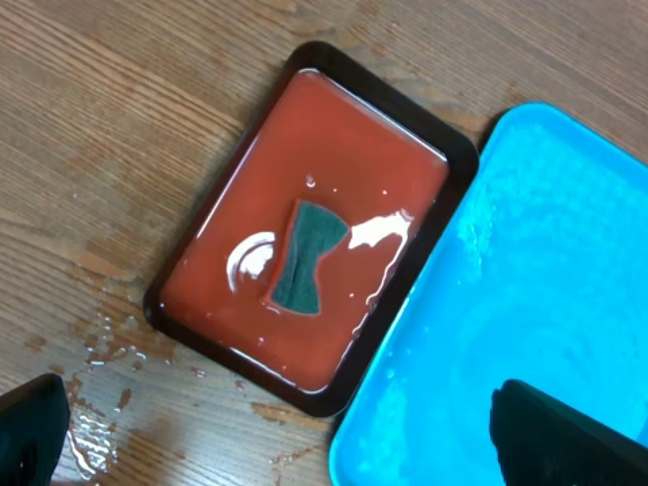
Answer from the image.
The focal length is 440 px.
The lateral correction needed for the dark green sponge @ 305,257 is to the right.
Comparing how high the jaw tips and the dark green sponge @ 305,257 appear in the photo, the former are lower.
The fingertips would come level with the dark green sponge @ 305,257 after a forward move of 27.1 centimeters.
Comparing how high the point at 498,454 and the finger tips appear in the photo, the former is lower.
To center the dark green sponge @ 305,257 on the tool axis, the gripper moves 2.1 centimeters to the right and 10.8 centimeters down.
